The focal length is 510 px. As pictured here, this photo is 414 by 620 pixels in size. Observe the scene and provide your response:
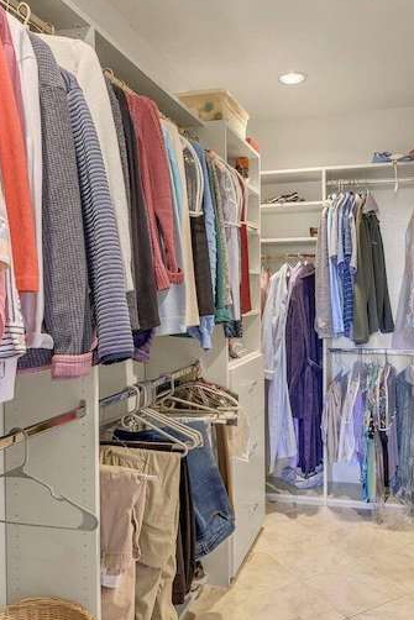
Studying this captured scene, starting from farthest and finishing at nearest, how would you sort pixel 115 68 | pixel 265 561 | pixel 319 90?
1. pixel 319 90
2. pixel 265 561
3. pixel 115 68

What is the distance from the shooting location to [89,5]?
2152 millimetres

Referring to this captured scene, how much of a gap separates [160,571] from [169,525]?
0.15m

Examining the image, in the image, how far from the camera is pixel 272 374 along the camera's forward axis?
3.33 m

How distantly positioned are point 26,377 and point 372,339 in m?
2.48

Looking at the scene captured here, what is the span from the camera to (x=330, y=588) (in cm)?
233

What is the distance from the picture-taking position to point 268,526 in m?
3.06

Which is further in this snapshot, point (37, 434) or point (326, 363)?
point (326, 363)

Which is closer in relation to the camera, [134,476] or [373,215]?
[134,476]

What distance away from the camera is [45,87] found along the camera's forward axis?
1.05m

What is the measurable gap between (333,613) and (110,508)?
127 centimetres

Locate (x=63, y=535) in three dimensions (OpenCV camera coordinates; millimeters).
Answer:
(-393, 633, 1460)

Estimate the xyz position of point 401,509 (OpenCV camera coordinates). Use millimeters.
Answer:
(1234, 1268, 3097)

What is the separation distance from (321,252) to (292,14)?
1340 millimetres

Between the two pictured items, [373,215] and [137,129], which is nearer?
[137,129]

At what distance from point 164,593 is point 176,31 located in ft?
7.74

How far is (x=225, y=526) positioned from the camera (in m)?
1.89

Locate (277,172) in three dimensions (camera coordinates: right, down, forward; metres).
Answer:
(0.47, -0.89, 3.33)

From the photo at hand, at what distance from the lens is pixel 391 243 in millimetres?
3351

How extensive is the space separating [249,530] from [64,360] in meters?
2.02

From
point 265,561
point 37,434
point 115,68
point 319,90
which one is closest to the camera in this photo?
point 37,434

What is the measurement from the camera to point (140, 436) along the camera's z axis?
190 cm

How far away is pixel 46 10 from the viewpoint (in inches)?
54.0
